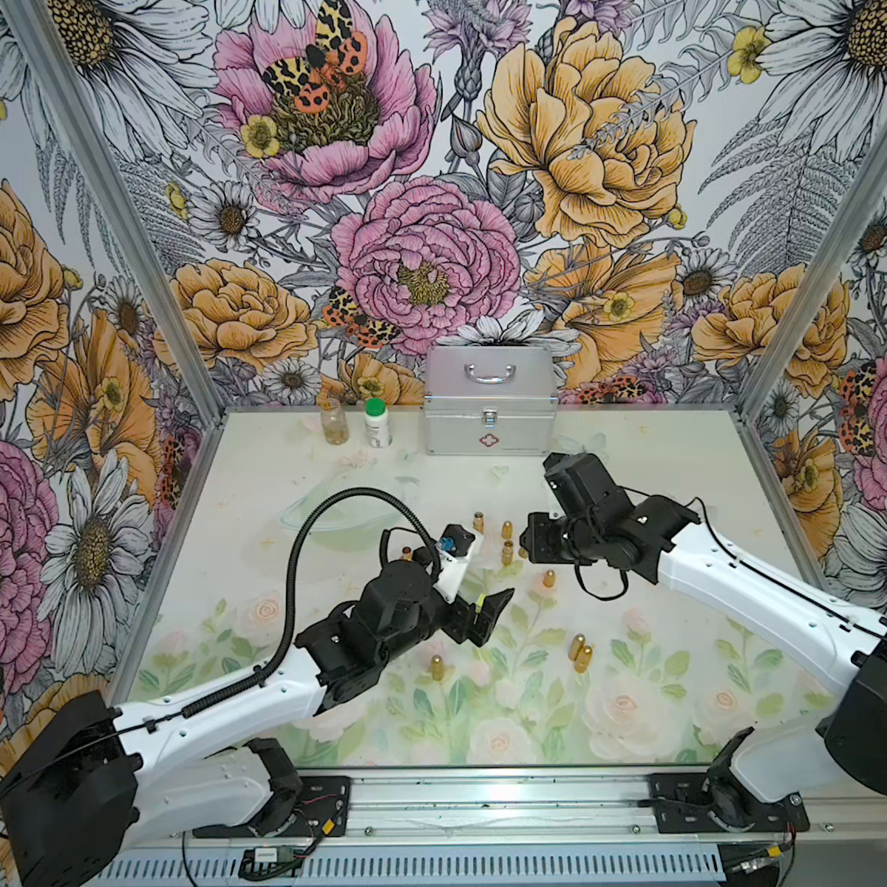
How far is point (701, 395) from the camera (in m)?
1.276
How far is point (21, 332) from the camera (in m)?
0.723
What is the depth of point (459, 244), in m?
0.983
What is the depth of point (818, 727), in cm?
50.1
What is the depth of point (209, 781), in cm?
56.8
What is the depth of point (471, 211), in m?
0.939
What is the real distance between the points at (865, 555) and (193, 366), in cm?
129.1
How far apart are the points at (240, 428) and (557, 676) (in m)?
0.823
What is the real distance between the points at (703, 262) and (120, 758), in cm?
108.4
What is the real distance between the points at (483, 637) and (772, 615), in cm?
33.7
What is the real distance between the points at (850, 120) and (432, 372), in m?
0.764
